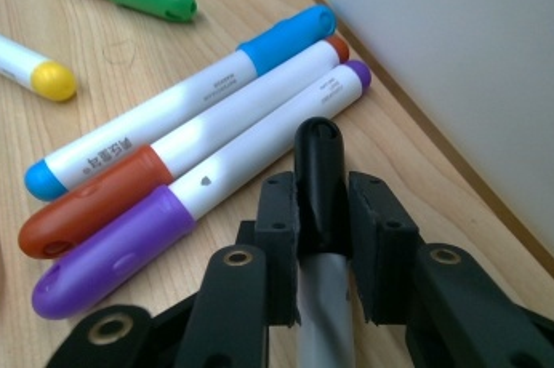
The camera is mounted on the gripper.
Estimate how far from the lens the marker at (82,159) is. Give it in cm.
11.5 cm

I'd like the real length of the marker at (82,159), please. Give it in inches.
5.1 in

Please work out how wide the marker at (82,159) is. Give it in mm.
14 mm

